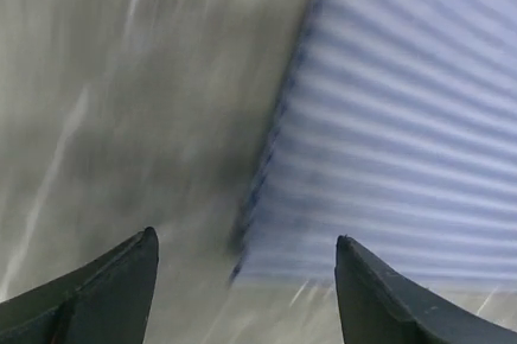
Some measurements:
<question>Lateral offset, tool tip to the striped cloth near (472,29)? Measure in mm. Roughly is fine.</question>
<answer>right by 105 mm</answer>
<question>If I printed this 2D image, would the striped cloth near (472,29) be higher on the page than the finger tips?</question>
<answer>yes</answer>
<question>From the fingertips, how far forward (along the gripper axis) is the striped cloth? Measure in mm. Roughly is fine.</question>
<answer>121 mm</answer>
